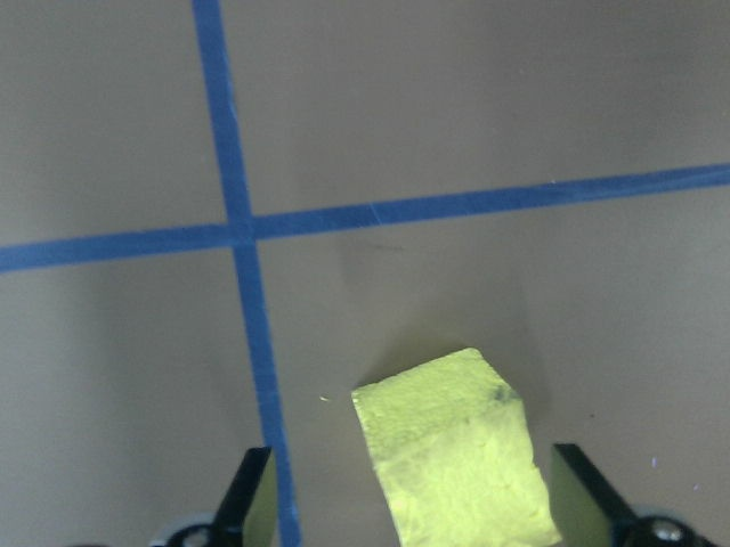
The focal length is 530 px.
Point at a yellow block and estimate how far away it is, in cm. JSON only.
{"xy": [447, 438], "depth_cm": 18.6}
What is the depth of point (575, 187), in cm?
23.1
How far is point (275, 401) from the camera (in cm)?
23.2
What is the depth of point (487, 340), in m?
0.24
